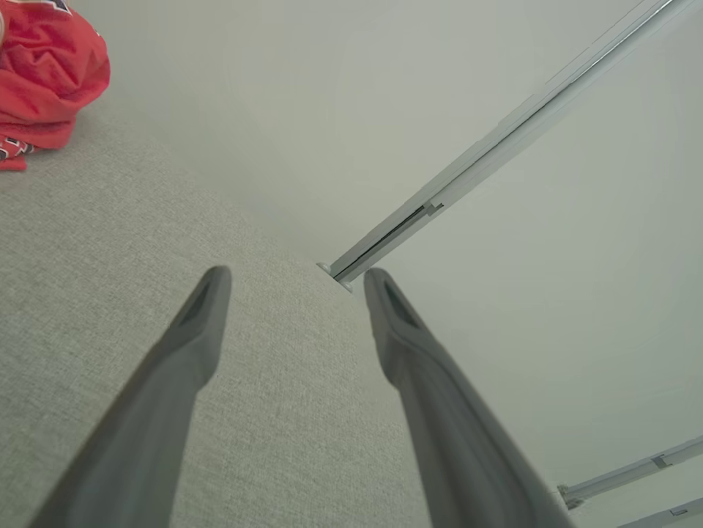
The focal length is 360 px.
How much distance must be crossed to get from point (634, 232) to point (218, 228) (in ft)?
2.740

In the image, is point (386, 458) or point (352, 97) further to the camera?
point (352, 97)

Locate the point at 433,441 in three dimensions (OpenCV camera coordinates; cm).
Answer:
(1.4, 3.0, 6.4)

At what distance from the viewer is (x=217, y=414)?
0.212 metres

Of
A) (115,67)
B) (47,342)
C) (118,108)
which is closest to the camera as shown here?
(47,342)

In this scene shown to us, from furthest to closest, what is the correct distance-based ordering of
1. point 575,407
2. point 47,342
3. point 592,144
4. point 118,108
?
point 575,407
point 592,144
point 118,108
point 47,342

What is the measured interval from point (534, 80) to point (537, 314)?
518 mm

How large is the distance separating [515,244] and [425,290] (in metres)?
0.211

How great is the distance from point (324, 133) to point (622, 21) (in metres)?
0.513

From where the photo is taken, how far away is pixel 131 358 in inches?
7.52

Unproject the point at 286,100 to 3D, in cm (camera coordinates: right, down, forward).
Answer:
(-11.6, -29.4, 62.6)

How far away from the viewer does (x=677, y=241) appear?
795 millimetres

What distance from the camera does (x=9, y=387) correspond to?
0.141m

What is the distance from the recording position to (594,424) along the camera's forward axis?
3.591 ft

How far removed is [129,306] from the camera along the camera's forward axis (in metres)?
0.209

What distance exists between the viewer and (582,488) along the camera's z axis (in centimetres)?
121.9

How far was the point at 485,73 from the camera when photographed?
621 millimetres

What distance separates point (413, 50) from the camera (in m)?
0.597

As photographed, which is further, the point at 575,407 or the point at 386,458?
the point at 575,407

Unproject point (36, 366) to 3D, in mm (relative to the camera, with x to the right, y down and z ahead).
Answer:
(-150, 49, 153)

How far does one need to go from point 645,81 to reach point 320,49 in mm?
557

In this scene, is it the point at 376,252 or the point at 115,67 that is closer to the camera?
the point at 115,67

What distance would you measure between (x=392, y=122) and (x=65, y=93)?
0.532 metres
